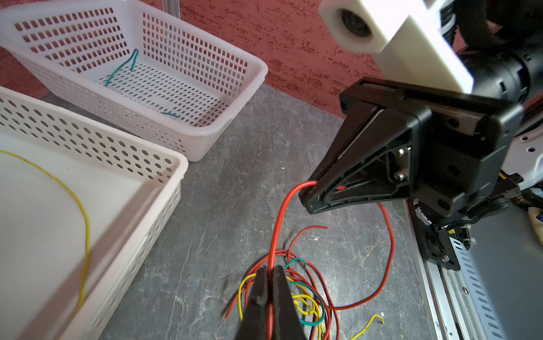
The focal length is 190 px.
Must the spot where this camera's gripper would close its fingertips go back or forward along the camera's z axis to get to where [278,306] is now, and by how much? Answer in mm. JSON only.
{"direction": "back", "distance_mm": 25}

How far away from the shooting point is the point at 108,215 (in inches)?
9.62

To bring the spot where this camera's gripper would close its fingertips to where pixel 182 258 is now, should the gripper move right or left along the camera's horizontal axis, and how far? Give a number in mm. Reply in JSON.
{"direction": "left", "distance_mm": 111}

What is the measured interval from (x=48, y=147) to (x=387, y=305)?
0.53 m

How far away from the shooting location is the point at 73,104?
320mm

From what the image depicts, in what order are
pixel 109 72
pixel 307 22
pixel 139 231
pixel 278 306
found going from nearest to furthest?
1. pixel 278 306
2. pixel 139 231
3. pixel 109 72
4. pixel 307 22

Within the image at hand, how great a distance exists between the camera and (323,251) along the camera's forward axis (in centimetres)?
30.3

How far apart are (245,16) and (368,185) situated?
1.920ft

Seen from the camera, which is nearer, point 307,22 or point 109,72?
point 109,72

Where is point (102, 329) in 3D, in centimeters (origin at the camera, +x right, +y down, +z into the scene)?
(-16.0, 14.4, 18.2)

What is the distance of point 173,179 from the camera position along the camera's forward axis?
0.21m

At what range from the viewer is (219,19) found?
558 mm

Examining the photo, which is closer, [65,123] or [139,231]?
[139,231]

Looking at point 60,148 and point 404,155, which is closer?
point 404,155

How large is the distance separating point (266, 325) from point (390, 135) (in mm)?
108

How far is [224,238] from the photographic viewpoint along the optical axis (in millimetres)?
271

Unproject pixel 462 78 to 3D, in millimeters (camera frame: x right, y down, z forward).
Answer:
(102, -45, 100)

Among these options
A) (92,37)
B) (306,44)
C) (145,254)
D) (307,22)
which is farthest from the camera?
(306,44)

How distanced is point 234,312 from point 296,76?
1.926 feet

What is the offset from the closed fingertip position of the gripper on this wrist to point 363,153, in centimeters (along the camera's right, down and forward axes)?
(5.8, -5.9, 2.2)

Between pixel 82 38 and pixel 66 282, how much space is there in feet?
1.28

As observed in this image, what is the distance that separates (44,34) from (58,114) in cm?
19.2

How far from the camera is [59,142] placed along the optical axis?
259 millimetres

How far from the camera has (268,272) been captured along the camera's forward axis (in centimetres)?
9.0

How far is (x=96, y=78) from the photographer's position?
0.38 metres

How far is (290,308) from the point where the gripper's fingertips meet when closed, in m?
0.03

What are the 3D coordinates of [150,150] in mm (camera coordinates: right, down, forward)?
(-144, -21, 232)
